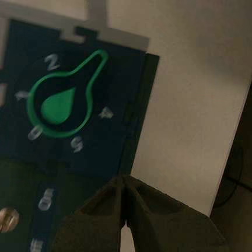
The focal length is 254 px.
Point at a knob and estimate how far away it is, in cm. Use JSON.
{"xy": [62, 104], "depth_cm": 16.3}
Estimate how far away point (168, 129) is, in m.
0.276
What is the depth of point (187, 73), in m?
0.267
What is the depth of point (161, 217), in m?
0.086
